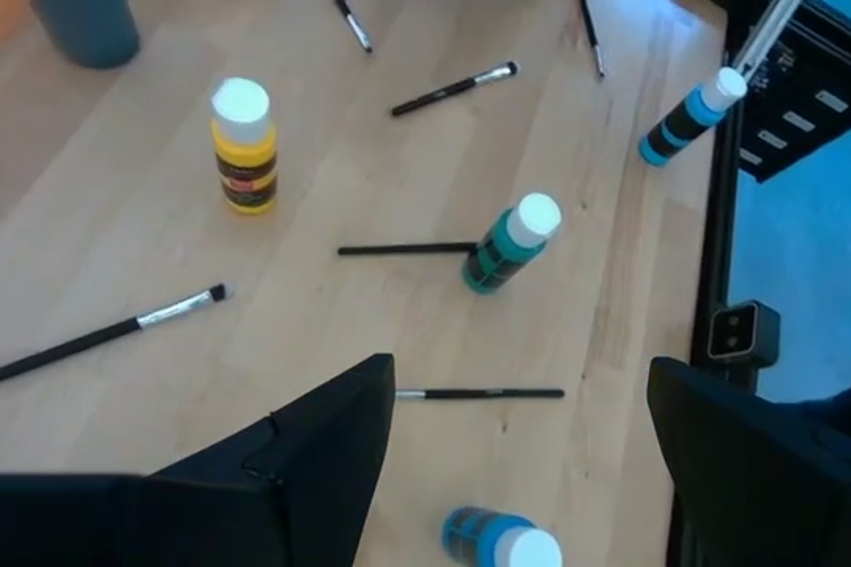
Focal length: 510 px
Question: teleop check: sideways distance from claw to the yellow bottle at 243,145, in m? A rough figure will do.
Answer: 0.13 m to the left.

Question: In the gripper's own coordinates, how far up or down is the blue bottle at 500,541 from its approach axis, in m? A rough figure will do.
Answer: 0.14 m down.

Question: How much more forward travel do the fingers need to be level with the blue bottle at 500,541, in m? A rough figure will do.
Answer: 0.09 m.

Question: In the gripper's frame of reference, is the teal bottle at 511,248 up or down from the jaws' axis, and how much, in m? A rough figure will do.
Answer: 0.03 m down.

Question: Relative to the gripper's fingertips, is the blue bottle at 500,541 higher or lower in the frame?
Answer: Lower.

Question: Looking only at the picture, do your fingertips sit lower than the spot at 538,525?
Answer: No.

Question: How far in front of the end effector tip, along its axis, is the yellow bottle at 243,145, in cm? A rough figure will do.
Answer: 18 cm.

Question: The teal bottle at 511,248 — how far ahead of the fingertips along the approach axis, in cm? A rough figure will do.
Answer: 20 cm.

